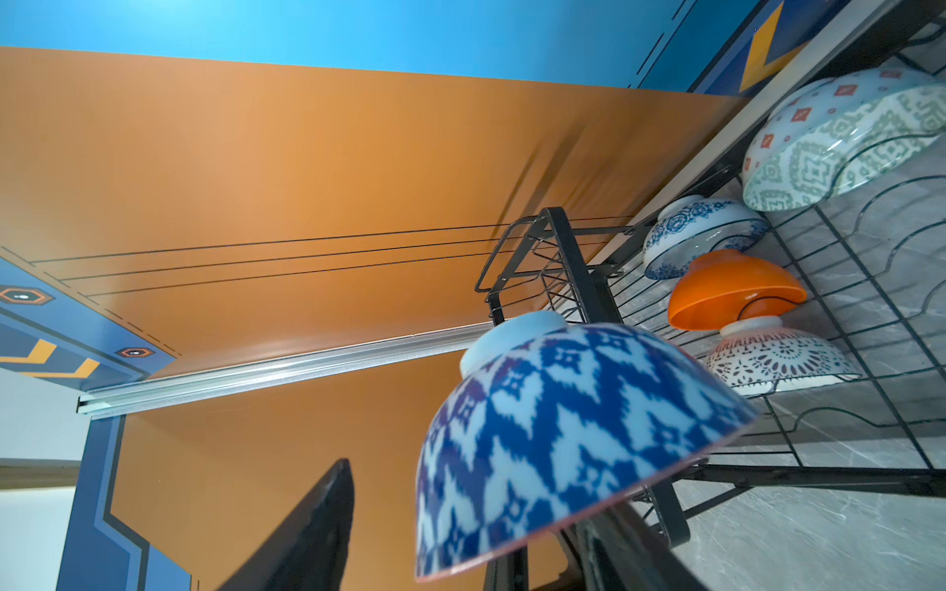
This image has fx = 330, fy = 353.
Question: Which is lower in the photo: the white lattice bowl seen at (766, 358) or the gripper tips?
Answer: The gripper tips.

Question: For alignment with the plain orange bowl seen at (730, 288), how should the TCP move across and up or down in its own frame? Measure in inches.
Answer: Right: 9.8 in / down: 2.0 in.

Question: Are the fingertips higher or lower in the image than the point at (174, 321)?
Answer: Lower.

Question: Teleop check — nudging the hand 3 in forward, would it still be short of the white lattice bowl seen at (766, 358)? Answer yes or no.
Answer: Yes.

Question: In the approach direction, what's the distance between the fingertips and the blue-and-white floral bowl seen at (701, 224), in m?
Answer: 0.248 m.

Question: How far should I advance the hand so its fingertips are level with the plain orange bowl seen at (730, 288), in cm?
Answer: 20.6 cm.

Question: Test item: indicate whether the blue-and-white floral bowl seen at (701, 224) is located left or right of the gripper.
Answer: Right.

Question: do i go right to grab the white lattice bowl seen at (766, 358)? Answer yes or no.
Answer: Yes.

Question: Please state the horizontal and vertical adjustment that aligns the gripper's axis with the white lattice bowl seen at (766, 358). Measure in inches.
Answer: Right: 10.3 in / down: 3.5 in.

